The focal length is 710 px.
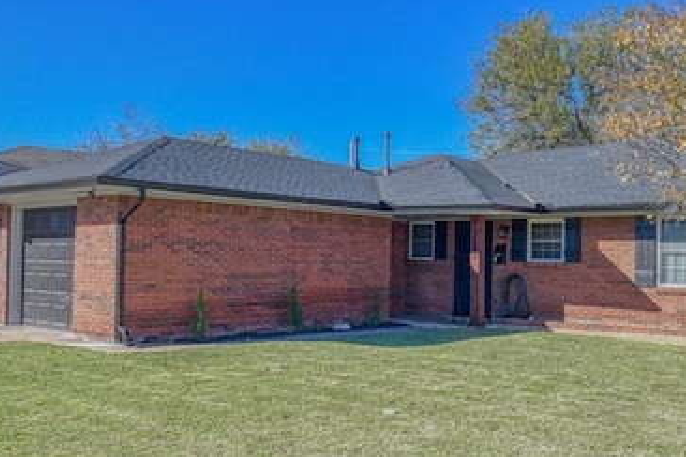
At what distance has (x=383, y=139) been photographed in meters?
20.1

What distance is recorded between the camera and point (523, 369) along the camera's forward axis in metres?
9.17

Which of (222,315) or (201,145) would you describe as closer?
(222,315)

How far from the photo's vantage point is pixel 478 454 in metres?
5.33

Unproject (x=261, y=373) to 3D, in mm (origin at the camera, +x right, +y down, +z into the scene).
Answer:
(-978, 1771, 8791)

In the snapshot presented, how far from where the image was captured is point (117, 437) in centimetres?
581

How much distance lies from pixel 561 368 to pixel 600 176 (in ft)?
23.5

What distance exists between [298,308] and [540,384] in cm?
646

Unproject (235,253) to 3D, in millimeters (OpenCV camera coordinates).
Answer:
(-1909, 457, 12998)

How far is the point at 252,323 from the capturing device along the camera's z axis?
13229mm

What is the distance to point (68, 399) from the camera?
23.6 feet

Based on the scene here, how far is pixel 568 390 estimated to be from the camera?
25.7 feet

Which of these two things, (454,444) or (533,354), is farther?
(533,354)

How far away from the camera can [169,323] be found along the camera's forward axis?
12.1 metres

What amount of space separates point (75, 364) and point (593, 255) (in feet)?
32.6

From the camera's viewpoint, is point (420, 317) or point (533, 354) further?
point (420, 317)

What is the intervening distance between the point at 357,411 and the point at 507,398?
66.8 inches

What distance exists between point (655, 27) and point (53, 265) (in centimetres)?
1088

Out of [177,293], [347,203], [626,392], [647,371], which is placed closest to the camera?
[626,392]

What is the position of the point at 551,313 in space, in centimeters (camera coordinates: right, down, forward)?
(446, 182, 1485)

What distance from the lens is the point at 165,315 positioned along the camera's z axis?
473 inches

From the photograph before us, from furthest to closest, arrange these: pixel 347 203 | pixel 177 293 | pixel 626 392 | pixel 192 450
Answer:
1. pixel 347 203
2. pixel 177 293
3. pixel 626 392
4. pixel 192 450

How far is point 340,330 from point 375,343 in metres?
2.27
